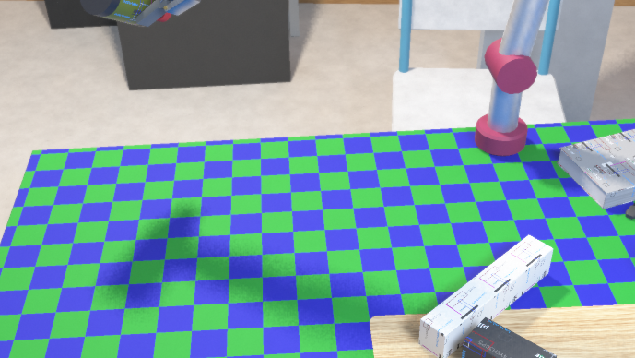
Q1. From this vantage point, how far off is the spot at pixel <23, 302>, in feet?
A1. 3.5 ft

Q2. From this vantage point, how far off is the book at <630, 165>, in feet?
A2. 4.1 ft

Q3. From this vantage point, how far off is the spot at pixel <118, 6>, in feet?
A3. 3.5 ft

Q4. From this vantage point, how far off is the spot at pixel <515, 194>, in feet?
A4. 4.1 ft

Q5. From this vantage point, how far off is the spot at pixel <558, 258>, in feet?
A5. 3.7 ft

Q6. From this vantage point, how far off is the spot at pixel <248, 184>, in feet?
A6. 4.2 ft

Q7. Find the distance between the spot at pixel <291, 210> and the camera. (in feet)
A7. 4.0 ft

Q8. What's the depth to the spot at pixel <472, 115>, in feet?
A8. 7.2 ft

